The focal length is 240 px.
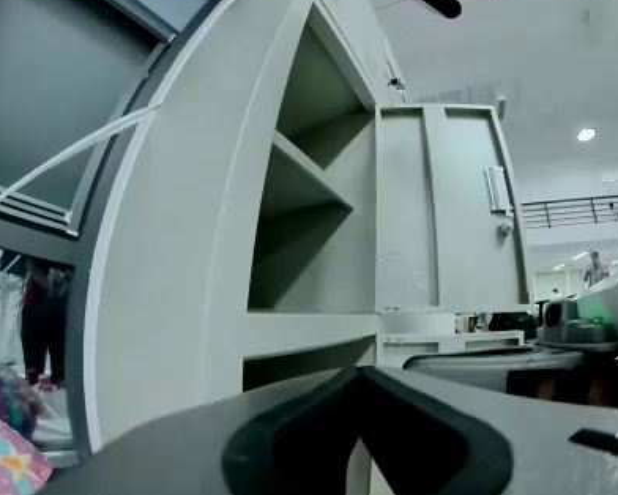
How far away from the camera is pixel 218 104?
21.4 cm

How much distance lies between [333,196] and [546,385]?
1.242 feet

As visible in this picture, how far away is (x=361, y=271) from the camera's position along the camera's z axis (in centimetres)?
39.8

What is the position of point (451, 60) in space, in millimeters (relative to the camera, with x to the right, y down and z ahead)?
(1095, -1554, 1420)

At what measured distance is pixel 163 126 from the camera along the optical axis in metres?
0.359

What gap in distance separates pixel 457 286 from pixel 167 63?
1.136 metres

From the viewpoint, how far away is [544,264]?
4647 mm

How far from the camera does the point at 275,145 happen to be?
0.279m

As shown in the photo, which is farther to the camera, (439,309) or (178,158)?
(439,309)

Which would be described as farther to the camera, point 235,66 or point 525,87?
point 525,87

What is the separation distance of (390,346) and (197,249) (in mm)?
309

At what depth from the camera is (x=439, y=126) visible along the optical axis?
1.303 ft

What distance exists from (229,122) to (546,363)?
268 millimetres

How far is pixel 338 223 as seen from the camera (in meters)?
0.454

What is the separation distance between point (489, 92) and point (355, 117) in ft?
16.036

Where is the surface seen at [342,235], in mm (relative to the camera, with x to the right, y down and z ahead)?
(63, -22, 440)

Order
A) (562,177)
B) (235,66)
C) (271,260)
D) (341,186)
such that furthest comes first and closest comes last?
(562,177) → (271,260) → (341,186) → (235,66)

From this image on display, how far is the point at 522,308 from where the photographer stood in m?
0.267

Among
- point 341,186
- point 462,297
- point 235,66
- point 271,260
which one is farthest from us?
point 271,260

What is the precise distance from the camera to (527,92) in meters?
2.760

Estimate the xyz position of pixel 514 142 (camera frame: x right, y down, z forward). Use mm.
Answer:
(4669, -2519, 4005)

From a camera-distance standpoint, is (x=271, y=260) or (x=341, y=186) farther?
(x=271, y=260)

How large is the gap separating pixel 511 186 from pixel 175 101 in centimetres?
61.6
